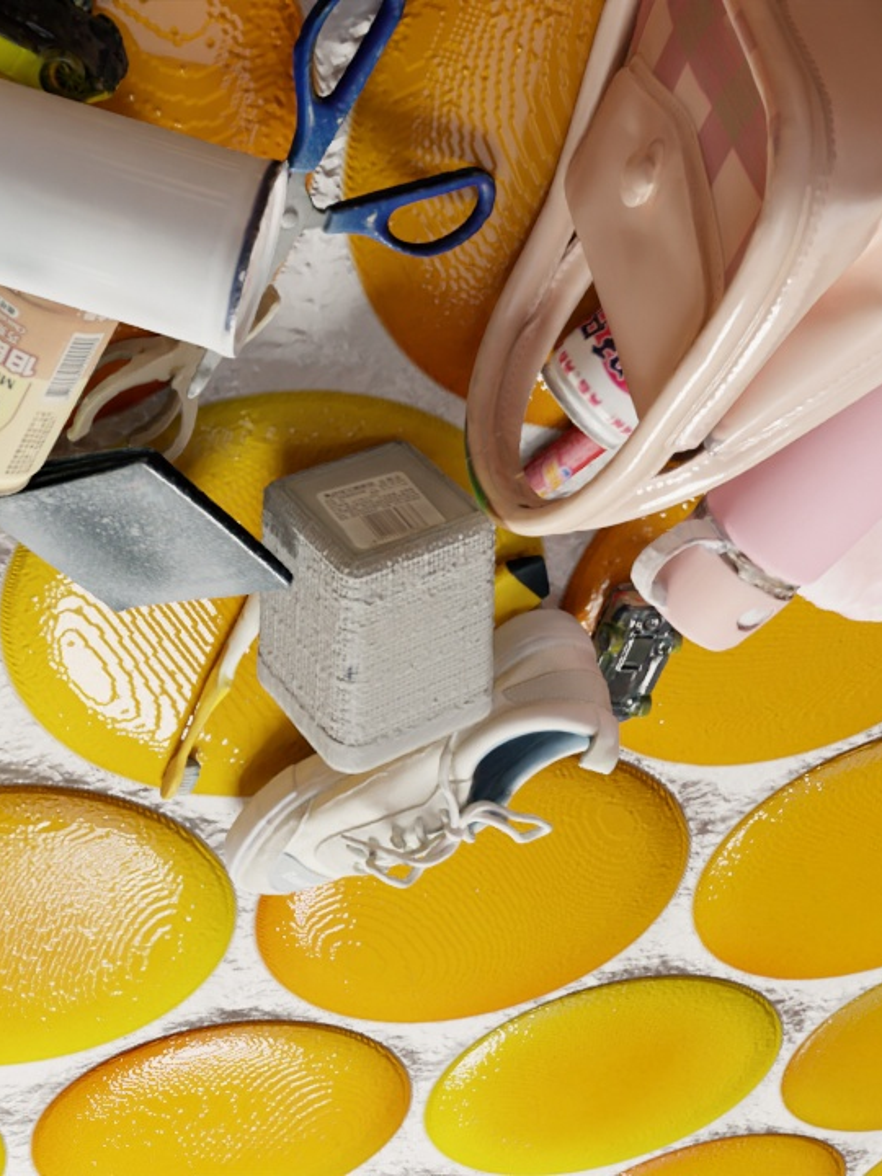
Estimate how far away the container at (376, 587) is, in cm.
68.0
